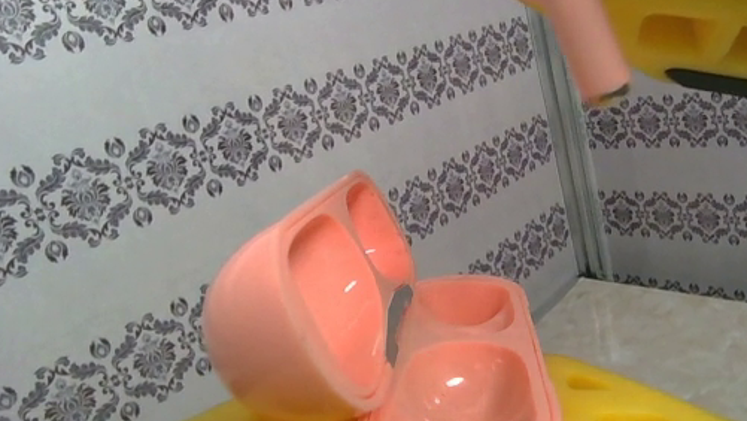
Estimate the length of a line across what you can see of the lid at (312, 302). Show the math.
Physical size ≈ 2.2 cm
Edges: (264, 230), (380, 404)
Apparent size = √((380 − 264)² + (404 − 230)²) = 209 px
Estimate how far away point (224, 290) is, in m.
0.06
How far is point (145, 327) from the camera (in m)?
0.45
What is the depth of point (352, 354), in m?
0.06
